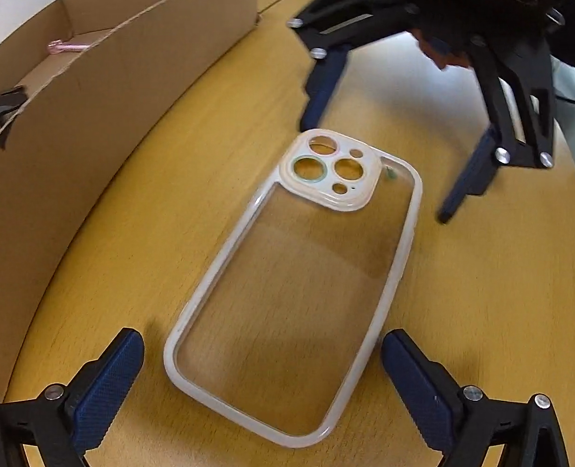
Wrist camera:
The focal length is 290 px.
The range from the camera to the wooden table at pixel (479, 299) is 131 millimeters.
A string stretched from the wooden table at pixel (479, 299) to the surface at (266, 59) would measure 242 millimeters.
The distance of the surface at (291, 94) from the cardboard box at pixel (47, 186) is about 171 millimeters.
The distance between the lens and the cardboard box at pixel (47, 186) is 94 millimeters.
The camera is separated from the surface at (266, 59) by 221 millimeters.
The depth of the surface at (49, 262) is 110 millimeters.
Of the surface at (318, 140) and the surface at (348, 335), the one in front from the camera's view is the surface at (348, 335).
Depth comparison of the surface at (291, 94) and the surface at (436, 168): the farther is the surface at (291, 94).
